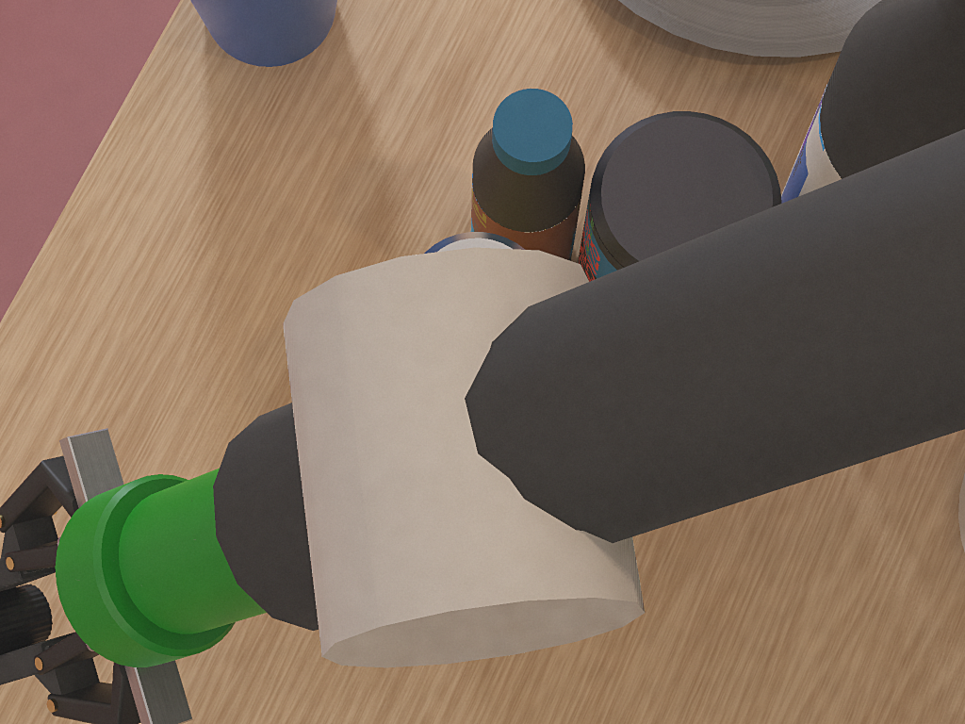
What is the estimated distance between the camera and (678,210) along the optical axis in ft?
2.54

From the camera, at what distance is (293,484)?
0.56 m

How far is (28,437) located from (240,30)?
0.20m

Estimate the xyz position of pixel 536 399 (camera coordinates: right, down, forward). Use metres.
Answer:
(0.014, 0.009, 0.506)

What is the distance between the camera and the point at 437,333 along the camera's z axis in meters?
0.52

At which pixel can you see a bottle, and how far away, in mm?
(530,174), 764 mm

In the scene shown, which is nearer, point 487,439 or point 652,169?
point 487,439

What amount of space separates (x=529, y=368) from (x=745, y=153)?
0.30m

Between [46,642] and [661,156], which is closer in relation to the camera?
[46,642]

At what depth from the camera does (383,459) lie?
0.52 m

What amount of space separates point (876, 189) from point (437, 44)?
472mm

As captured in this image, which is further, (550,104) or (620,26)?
(620,26)

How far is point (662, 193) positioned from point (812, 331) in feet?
1.04

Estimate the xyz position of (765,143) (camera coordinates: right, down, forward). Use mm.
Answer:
(126, -97, 901)

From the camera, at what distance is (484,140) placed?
31.05 inches

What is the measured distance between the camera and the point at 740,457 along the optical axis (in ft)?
1.60

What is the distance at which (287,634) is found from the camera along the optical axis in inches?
32.83

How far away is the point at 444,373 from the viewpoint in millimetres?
521
